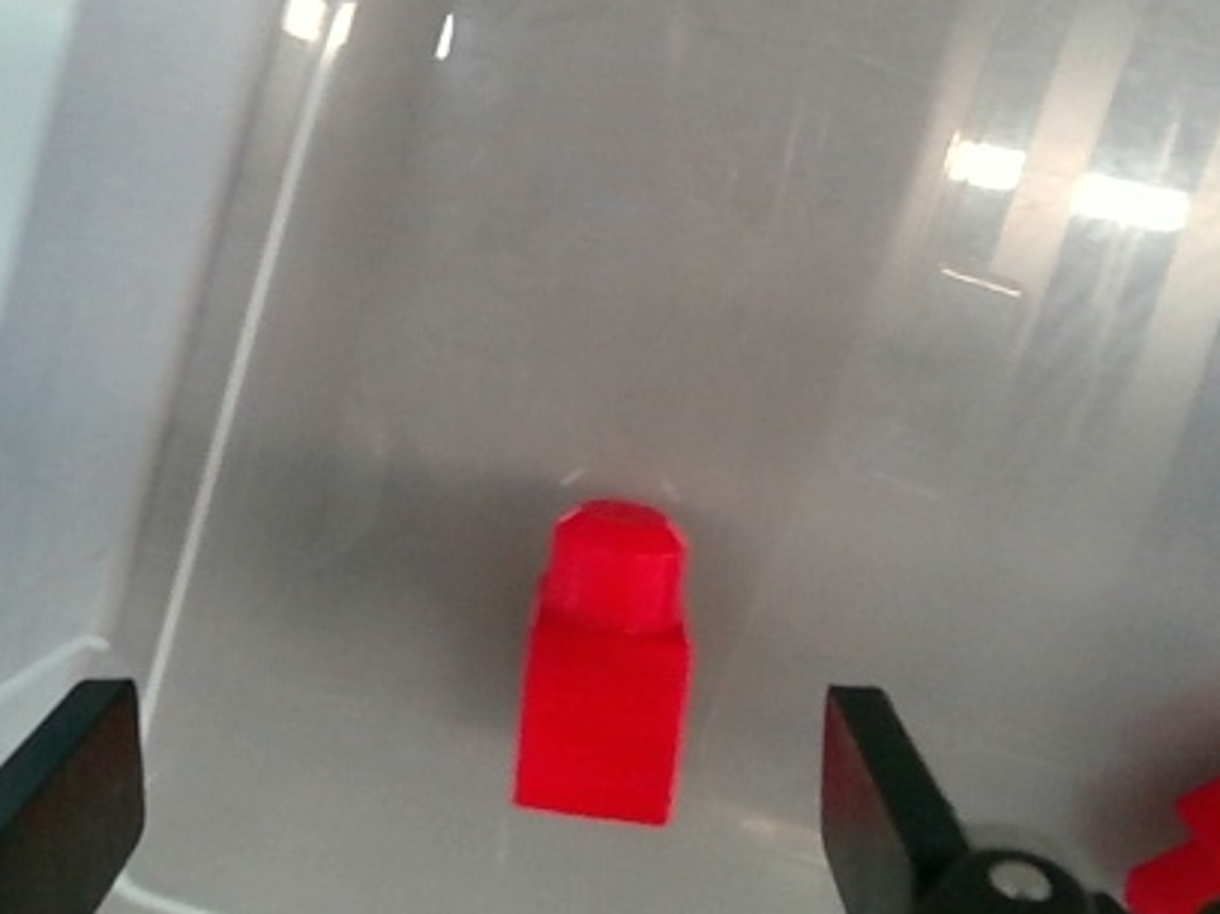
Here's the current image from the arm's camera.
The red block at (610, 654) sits 0.22 metres from the camera.
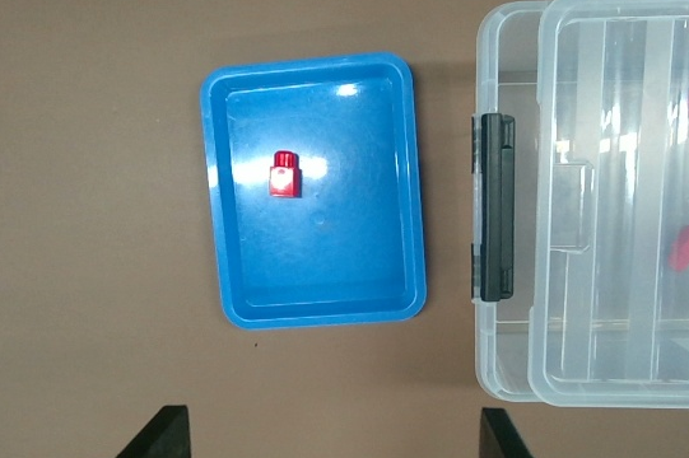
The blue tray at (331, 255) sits 0.65 metres from the camera.
